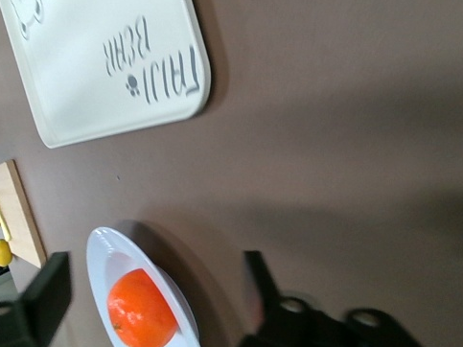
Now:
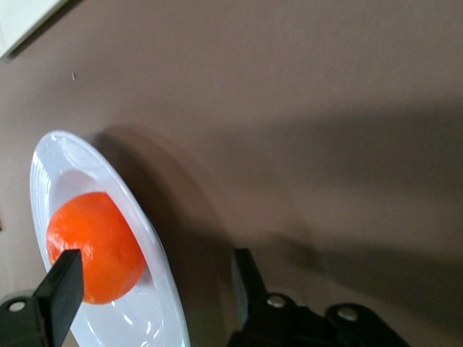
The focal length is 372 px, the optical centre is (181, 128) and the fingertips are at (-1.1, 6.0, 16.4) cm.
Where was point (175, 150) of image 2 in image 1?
[199, 251]
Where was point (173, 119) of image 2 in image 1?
[194, 230]
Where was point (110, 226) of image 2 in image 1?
[154, 300]
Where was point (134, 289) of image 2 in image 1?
[170, 341]
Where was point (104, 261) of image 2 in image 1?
[151, 325]
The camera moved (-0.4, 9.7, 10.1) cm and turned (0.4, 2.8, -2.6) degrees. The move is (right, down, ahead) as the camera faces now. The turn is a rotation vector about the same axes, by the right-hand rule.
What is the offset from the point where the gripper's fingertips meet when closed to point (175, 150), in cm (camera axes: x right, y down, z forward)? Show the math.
Same point in image 1: (199, 251)
Lens distortion: small
Corrected for the turn = (199, 251) rotated by (-0.4, -2.8, 2.6) degrees = (175, 254)
Shift in y = 254 − 150 = 104 px
Pixels from centre = 254 − 128 = 126 px
Depth = (focal length × move down − pixels from centre × move ahead) ÷ shift = (372 × 9.7 − 126 × 10.1) ÷ 104 = (3608.4 − 1272.6) ÷ 104 = 2335.8 ÷ 104 = 22.5 cm
Right of the camera = (x − centre x) × depth ÷ focal length = (175 − 181) × 22.5 ÷ 372 = -0.4 cm
Down from the camera = (y − centre y) × depth ÷ focal length = (150 − 128) × 22.5 ÷ 372 = 1.3 cm
Offset = (right, down, depth) − fingertips = (-0.4, 1.3, 22.5) − (-1.1, 6.0, 16.4) = (0.7, -4.7, 6.1) cm
Is that point where the fingertips would close? no
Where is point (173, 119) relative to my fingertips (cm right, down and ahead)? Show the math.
Same point in image 1: (194, 230)
Lens distortion: small
Corrected for the turn = (194, 230) rotated by (-0.4, -2.8, 2.6) degrees = (171, 233)
Shift in y = 233 − 119 = 114 px
Pixels from centre = 233 − 128 = 105 px
Depth = (focal length × move down − pixels from centre × move ahead) ÷ shift = (372 × 9.7 − 105 × 10.1) ÷ 114 = (3608.4 − 1060.5) ÷ 114 = 2547.9 ÷ 114 = 22.4 cm
Right of the camera = (x − centre x) × depth ÷ focal length = (173 − 181) × 22.4 ÷ 372 = -0.5 cm
Down from the camera = (y − centre y) × depth ÷ focal length = (119 − 128) × 22.4 ÷ 372 = -0.5 cm
Offset = (right, down, depth) − fingertips = (-0.5, -0.5, 22.4) − (-1.1, 6.0, 16.4) = (0.6, -6.5, 6.0) cm
Is that point where the fingertips would close? no
